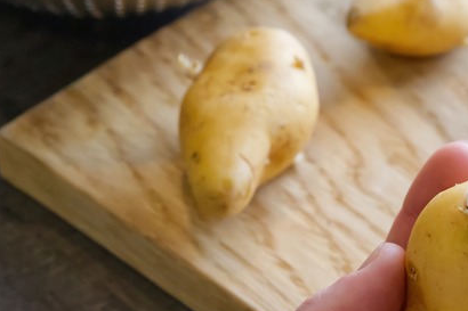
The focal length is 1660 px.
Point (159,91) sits 670mm from the camera.
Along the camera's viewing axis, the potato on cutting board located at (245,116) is 605mm out.
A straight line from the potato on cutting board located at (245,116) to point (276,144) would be 16mm long.
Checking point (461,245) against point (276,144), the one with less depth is point (461,245).
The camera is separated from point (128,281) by 618mm.
